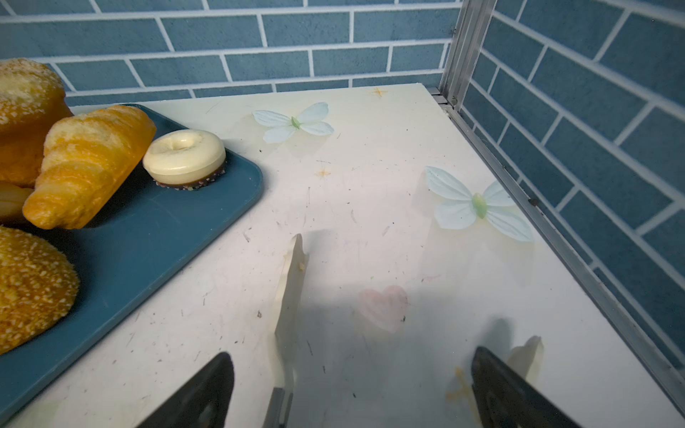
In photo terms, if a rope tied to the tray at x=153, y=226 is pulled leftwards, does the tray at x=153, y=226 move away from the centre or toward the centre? away from the centre
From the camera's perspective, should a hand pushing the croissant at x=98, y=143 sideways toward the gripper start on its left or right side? left
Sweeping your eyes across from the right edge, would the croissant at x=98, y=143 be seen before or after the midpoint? after
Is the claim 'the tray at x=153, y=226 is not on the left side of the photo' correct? no
